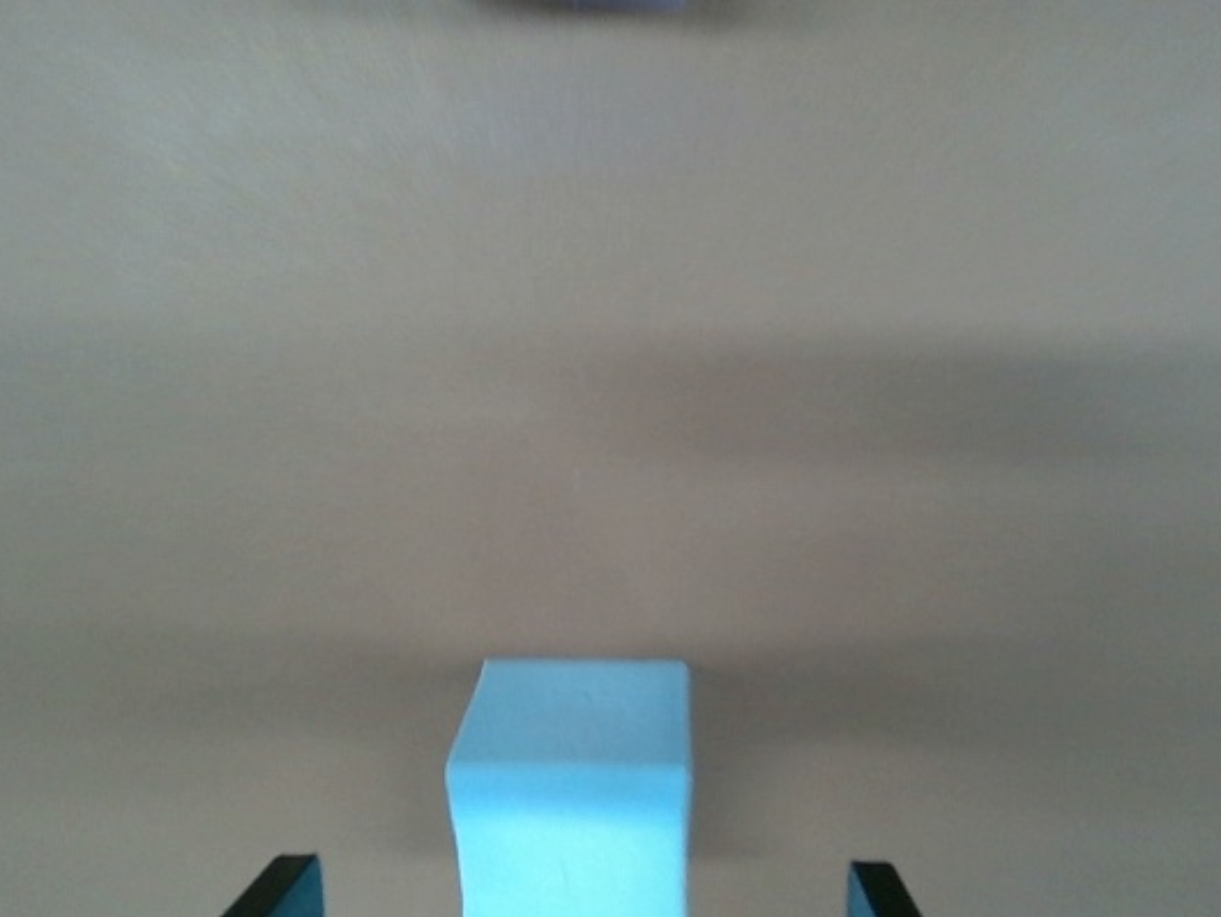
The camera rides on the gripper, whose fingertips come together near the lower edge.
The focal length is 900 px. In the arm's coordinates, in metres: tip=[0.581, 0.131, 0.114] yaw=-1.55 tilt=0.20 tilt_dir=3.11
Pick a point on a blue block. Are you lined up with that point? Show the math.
Blue block: pixel (567, 766)
Spot straight below the gripper: (617, 633)
Offset right in the image ≈ -0.011 m
Offset up in the image ≈ -0.013 m
Image right, in the arm's axes = (cos(yaw), sin(yaw)) = (cos(-1.55), sin(-1.55)) = (0.021, -1.000)
Image up, in the arm's axes = (-sin(yaw), cos(yaw)) = (1.000, 0.021)
Move = offset right * image right + offset up * image up = -0.011 * (0.021, -1.000) + (-0.013) * (1.000, 0.021) = (-0.013, 0.011) m
Goal = tip + move = (0.581, 0.131) + (-0.013, 0.011) = (0.568, 0.142) m
Distance to move = sqrt((-0.013)^2 + 0.011^2) = 0.017 m
Lined up (within 0.02 m)? 0.017 < 0.02, so yes
